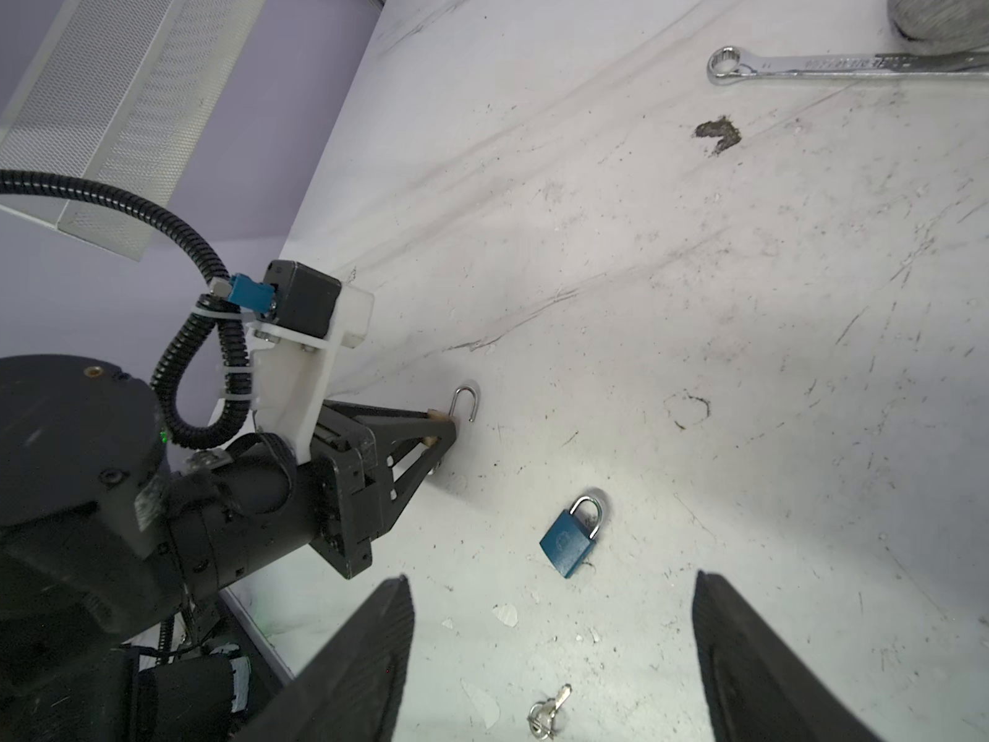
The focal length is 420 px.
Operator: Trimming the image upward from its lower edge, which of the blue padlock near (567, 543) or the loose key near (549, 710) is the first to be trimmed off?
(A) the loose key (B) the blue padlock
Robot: A
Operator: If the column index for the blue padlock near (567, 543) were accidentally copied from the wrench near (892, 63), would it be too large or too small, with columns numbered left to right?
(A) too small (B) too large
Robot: B
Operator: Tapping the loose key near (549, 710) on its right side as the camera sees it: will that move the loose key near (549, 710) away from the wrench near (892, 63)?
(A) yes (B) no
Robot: A
